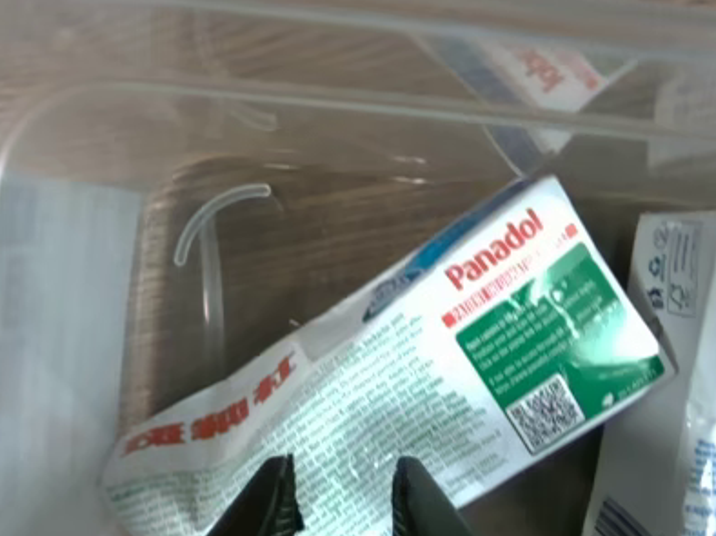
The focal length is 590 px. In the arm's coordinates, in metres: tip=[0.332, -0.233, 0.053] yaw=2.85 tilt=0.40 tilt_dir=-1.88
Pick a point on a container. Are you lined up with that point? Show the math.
Container: pixel (26, 97)
Going straight down, the gripper lands at: (344, 429)
Error right in the picture ≈ -0.084 m
Error up in the picture ≈ 0.077 m
Picture right, in the arm's axes = (cos(yaw), sin(yaw)) = (cos(2.85), sin(2.85)) = (-0.958, 0.287)
Picture up, in the arm's axes = (-sin(yaw), cos(yaw)) = (-0.287, -0.958)
Move = error right × picture right + error up × picture up = -0.084 × (-0.958, 0.287) + 0.077 × (-0.287, -0.958) = (0.058, -0.098) m
Target = tip + move = (0.332, -0.233) + (0.058, -0.098) = (0.390, -0.331) m
Distance to move = √(0.058² + (-0.098)²) = 0.114 m
Lined up (within 0.02 m)? 0.114 ≥ 0.02, so no
